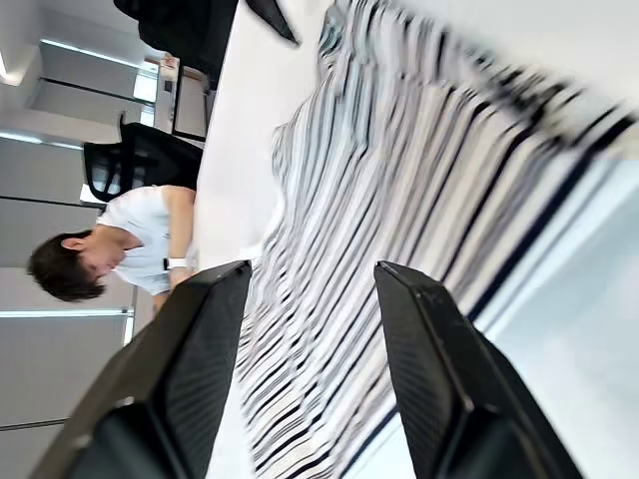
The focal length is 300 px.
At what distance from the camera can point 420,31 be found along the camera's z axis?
0.507 ft

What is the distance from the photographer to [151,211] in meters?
1.03

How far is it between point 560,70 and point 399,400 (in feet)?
0.40

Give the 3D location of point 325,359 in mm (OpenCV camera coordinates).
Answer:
(2, 71, 208)

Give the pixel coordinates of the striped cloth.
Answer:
(439, 201)

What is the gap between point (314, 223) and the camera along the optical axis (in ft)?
0.79

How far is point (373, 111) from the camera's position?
184 mm

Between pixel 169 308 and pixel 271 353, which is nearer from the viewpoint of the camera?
pixel 169 308

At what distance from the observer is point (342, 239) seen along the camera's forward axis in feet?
0.67

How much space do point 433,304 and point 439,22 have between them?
155mm

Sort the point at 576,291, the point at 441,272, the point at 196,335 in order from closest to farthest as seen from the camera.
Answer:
the point at 196,335, the point at 576,291, the point at 441,272

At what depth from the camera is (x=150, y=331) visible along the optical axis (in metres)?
0.06

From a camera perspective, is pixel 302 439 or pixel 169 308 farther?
pixel 302 439

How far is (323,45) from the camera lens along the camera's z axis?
0.24m

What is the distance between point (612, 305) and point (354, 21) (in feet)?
0.68

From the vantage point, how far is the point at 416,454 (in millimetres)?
66

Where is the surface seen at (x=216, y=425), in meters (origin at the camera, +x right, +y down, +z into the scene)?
(-0.026, 0.041, 0.073)
